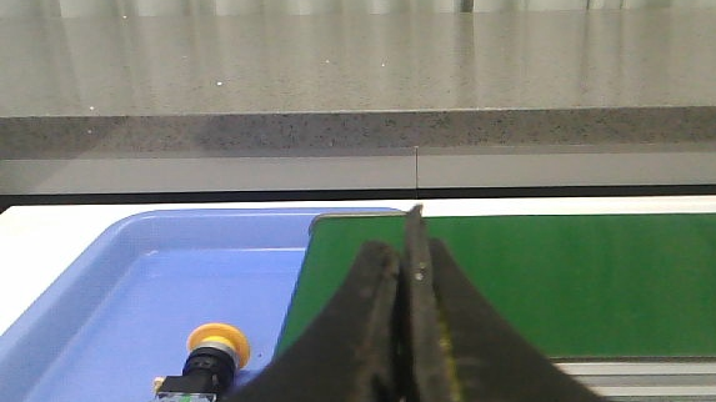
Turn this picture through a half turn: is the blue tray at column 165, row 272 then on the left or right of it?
Right
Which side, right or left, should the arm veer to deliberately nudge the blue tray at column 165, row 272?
Left
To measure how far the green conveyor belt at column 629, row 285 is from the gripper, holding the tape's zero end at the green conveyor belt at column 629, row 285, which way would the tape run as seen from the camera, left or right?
Left
